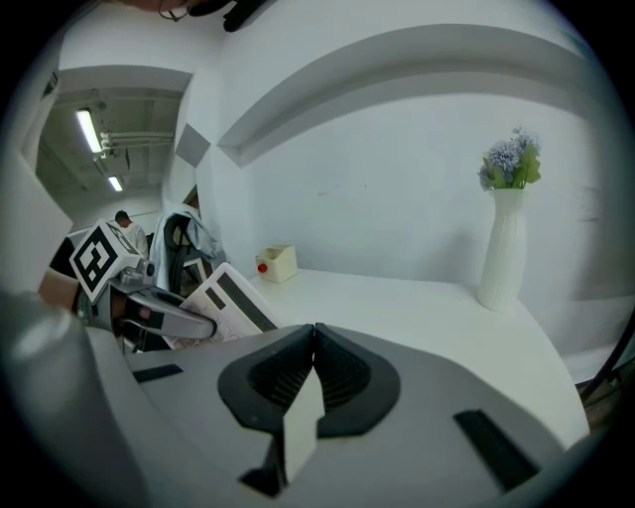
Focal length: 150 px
Compute the depth of point (395,303) in camera coordinates. Use cm. 31.0 centimeters, roughly.
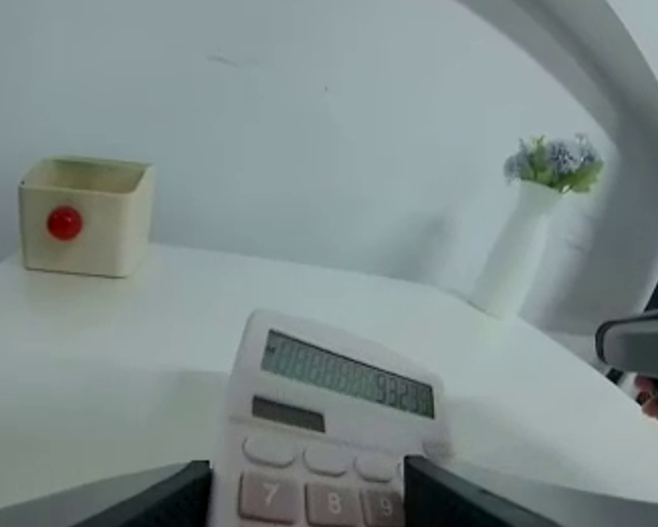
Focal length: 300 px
Compute the depth of point (519,134) in camera coordinates. Use cm. 65.2 centimeters, roughly.
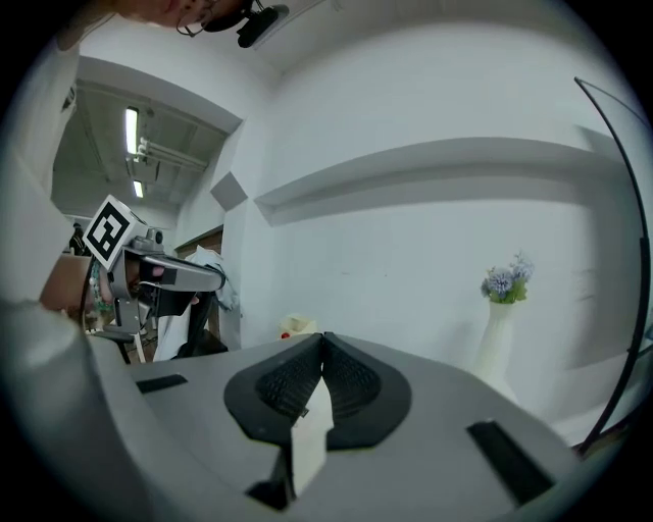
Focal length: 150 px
Compute the depth of point (299,156) in camera coordinates. Use cm. 71.1 centimeters, roughly.
